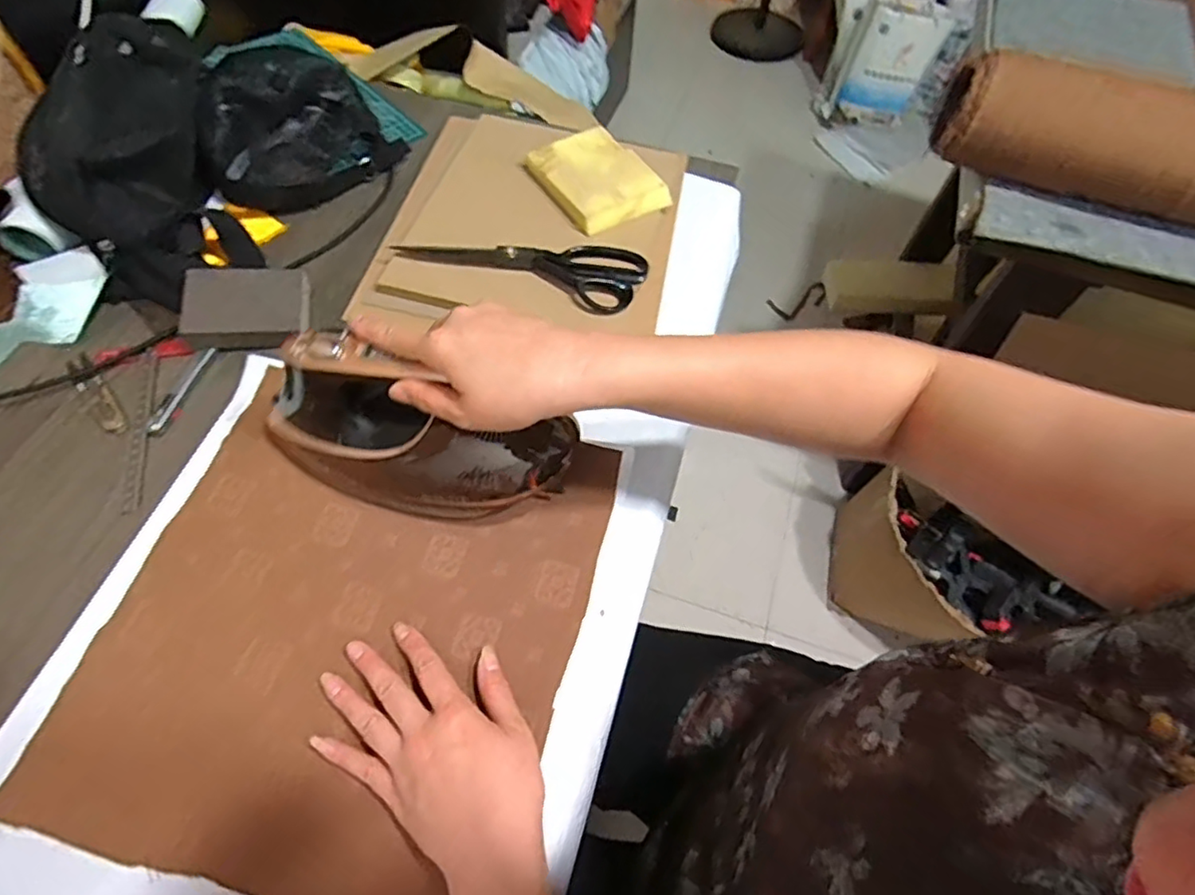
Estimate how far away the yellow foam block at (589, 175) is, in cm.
66.2
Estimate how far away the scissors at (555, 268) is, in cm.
60.4
